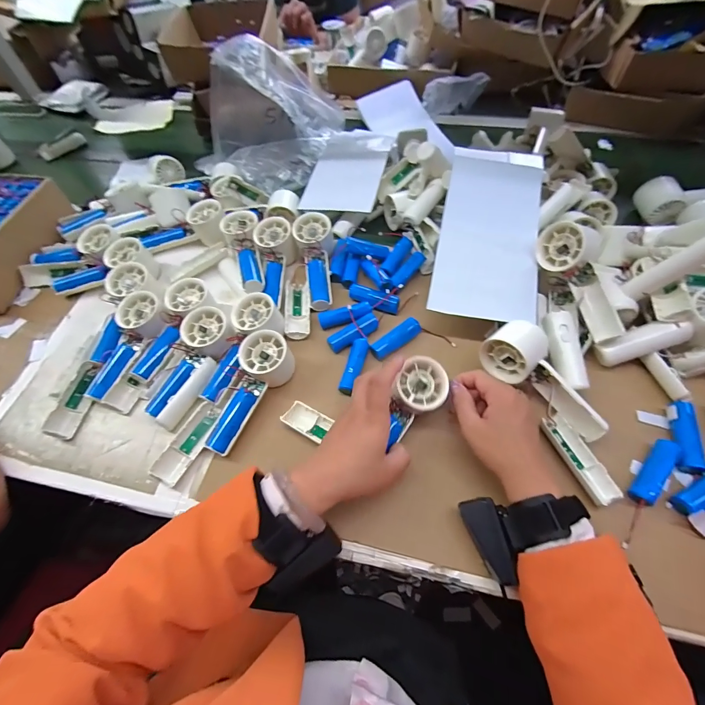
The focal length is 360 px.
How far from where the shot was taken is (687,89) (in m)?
0.663

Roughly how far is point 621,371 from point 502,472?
0.768ft

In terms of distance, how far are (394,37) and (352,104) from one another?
209 mm

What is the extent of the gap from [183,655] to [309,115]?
86.4cm

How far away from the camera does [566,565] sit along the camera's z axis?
28.0 centimetres

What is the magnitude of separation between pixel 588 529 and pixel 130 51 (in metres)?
1.345

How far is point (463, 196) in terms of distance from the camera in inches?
19.92

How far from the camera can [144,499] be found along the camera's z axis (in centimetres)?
39.5

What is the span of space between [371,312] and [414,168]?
28.9 centimetres

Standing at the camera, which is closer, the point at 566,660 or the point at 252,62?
the point at 566,660

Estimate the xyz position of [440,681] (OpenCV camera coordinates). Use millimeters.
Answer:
(89, 333, 360)

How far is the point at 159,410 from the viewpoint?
417mm

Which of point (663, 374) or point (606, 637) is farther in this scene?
point (663, 374)

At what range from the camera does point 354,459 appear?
0.317 metres

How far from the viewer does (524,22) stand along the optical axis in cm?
72.9

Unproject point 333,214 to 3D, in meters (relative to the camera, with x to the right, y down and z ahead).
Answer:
(-0.033, -0.234, 0.604)

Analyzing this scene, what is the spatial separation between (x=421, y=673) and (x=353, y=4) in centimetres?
173.9

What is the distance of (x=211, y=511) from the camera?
28.8 centimetres

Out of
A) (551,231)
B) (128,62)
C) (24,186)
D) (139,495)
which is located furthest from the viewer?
(128,62)

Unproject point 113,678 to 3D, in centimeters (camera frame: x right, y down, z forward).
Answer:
(-15.6, 21.3, 23.3)

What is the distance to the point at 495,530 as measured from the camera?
0.323m

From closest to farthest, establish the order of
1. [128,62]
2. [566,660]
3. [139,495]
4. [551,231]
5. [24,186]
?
1. [566,660]
2. [139,495]
3. [551,231]
4. [24,186]
5. [128,62]

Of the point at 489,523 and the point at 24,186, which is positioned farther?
the point at 24,186
